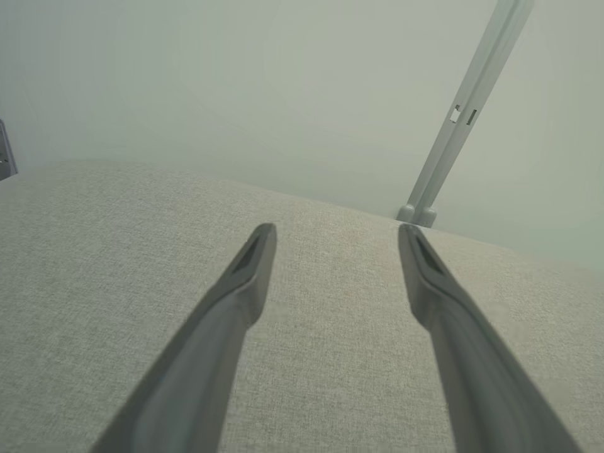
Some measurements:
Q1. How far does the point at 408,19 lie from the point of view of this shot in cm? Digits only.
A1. 47.7

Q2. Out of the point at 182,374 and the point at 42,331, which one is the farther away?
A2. point at 42,331

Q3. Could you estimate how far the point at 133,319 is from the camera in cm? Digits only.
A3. 22.1

